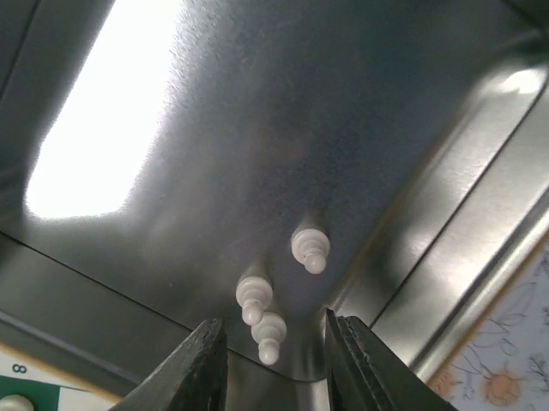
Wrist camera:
- Need the closer of the spot at <218, 336> and the spot at <80, 188> to the camera. Use a full sentence.
- Depth-wise, of the spot at <218, 336> and the spot at <80, 188>, the nearer is the spot at <218, 336>.
- how far behind the spot at <81, 333>, depth-wise, is the spot at <541, 260>? No need to be exact. Use a full sentence.
- The distance from the camera to the spot at <541, 260> exceeds that to the spot at <81, 333> by 4cm.
- How far does the camera sit from the spot at <136, 136>? No need to be exact. Use a full sentence.
- The camera sees the spot at <136, 136> at a depth of 15cm.
- distance camera the spot at <3, 144>
No need to be exact. Use a full sentence.
- The scene depth at the spot at <3, 144> is 15cm.
- Please verify whether the lens is less than 33cm from the spot at <219, 109>. True or false?
- true
